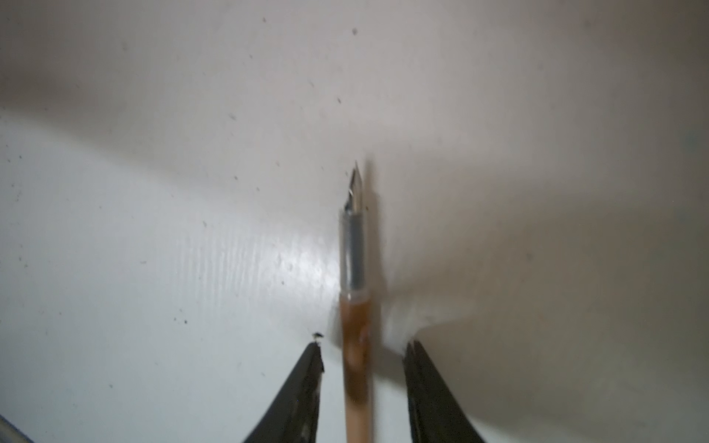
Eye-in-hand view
For this image, determine the depth of pixel (x=204, y=136). Measure in m. Tell me briefly.
Estimated at 0.105 meters.
Find the depth of pixel (x=395, y=96). Measure in m. Tell me briefly.
Estimated at 0.083 meters.
Looking from the camera, how much further away is pixel (x=386, y=337) than pixel (x=492, y=67)? Measure in m. Tell me briefly.
I'd say 0.025 meters.
